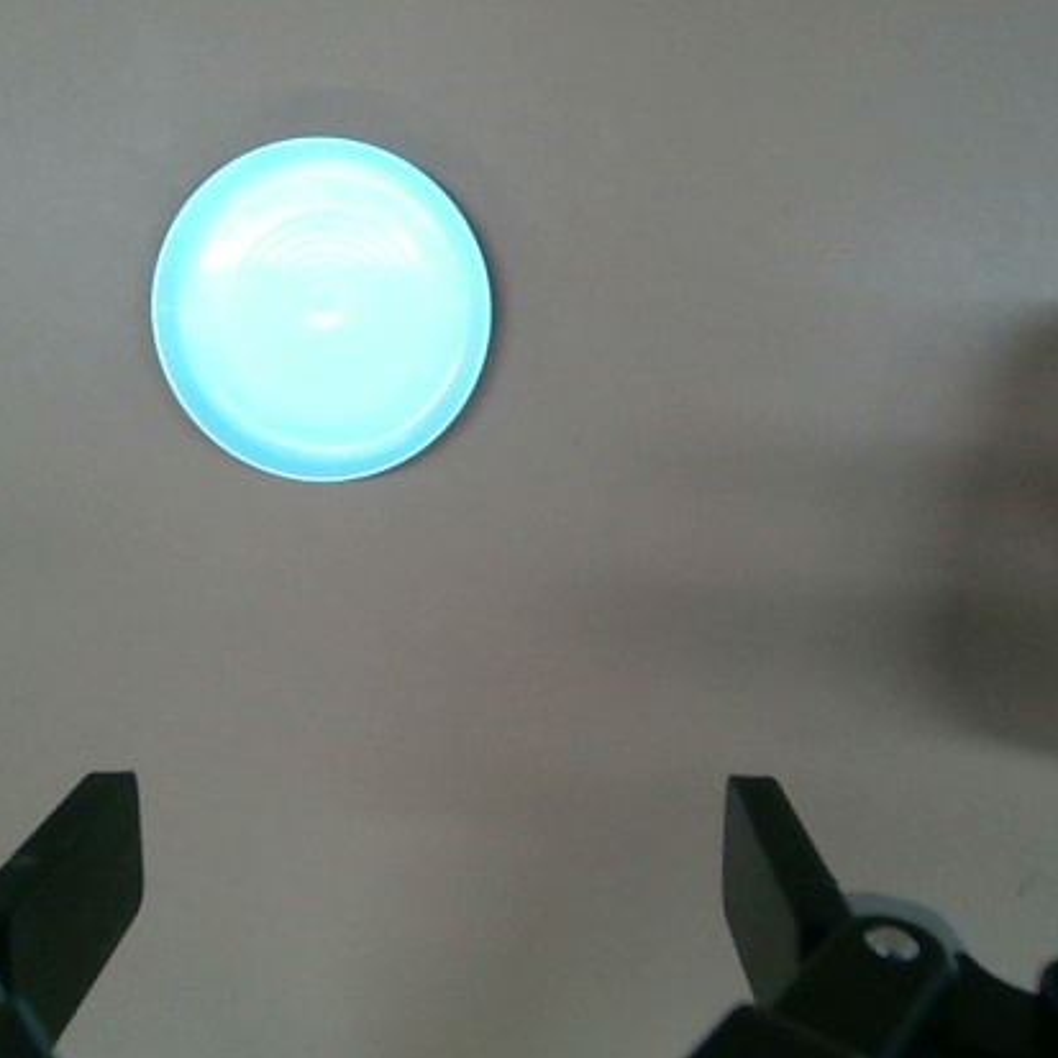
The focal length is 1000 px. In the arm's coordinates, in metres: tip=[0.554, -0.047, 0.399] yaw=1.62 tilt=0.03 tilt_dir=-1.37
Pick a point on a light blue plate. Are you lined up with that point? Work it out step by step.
Light blue plate: pixel (318, 293)
Where the gripper would land: (497, 500)
Error right in the image ≈ -0.096 m
Error up in the image ≈ 0.119 m
Image right, in the arm's axes = (cos(yaw), sin(yaw)) = (cos(1.62), sin(1.62)) = (-0.049, 0.999)
Image up, in the arm's axes = (-sin(yaw), cos(yaw)) = (-0.999, -0.049)
Move = error right · image right + error up · image up = -0.096 · (-0.049, 0.999) + 0.119 · (-0.999, -0.049) = (-0.114, -0.102) m
New position = tip + move = (0.554, -0.047) + (-0.114, -0.102) = (0.440, -0.149) m
Distance to move = √((-0.114)² + (-0.102)²) = 0.153 m
Lined up (within 0.02 m)? 0.153 ≥ 0.02, so no
